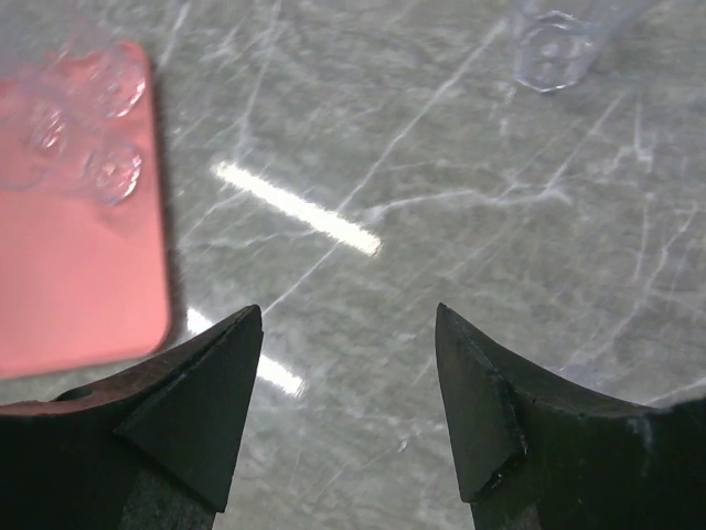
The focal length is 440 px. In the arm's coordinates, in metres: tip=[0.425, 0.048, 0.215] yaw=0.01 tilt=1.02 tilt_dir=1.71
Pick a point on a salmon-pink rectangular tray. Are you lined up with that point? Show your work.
Salmon-pink rectangular tray: at (84, 295)
Spot straight below the gripper: (411, 317)
Gap right in the image ≈ -0.312 m
Gap up in the image ≈ 0.021 m
Image right, in the arm's axes = (cos(yaw), sin(yaw)) = (cos(0.01), sin(0.01)) = (1.000, 0.010)
Image up, in the arm's axes = (-sin(yaw), cos(yaw)) = (-0.010, 1.000)
Move = gap right * image right + gap up * image up = -0.312 * (1.000, 0.010) + 0.021 * (-0.010, 1.000) = (-0.312, 0.018) m
New position = tip + move = (0.425, 0.048) + (-0.312, 0.018) = (0.113, 0.066) m
Distance to move = sqrt((-0.312)^2 + 0.018^2) = 0.313 m
Lined up (within 0.02 m)? 0.313 >= 0.02, so no
